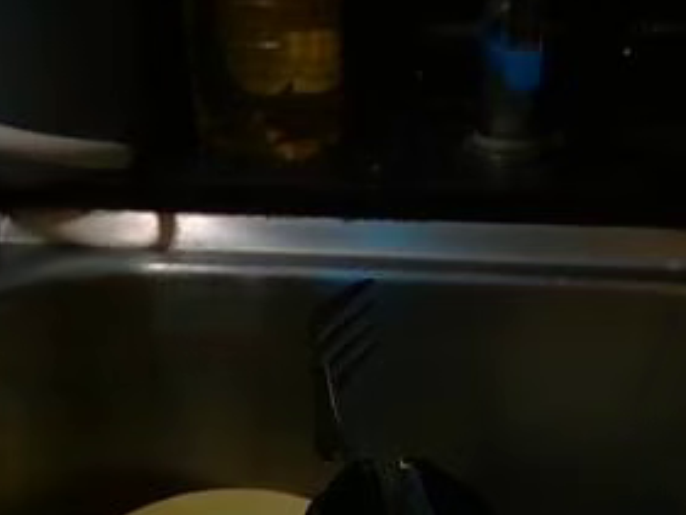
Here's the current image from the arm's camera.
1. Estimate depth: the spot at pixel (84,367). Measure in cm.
The camera is 44.4 cm from the spot at pixel (84,367).
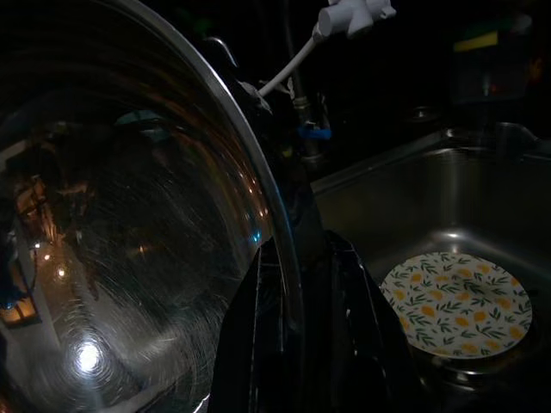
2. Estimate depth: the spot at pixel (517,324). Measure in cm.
The camera is 41.3 cm from the spot at pixel (517,324).
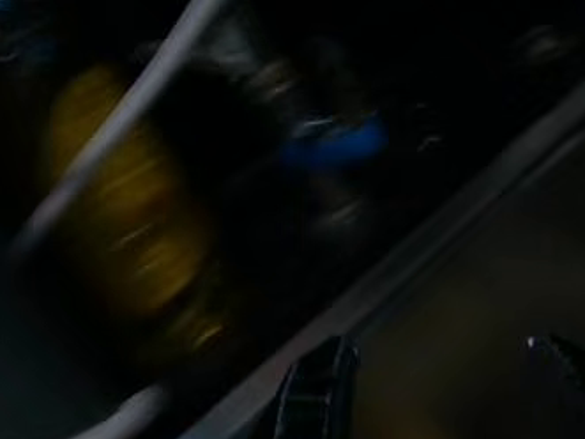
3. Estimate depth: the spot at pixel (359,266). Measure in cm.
The camera is 41.7 cm from the spot at pixel (359,266).
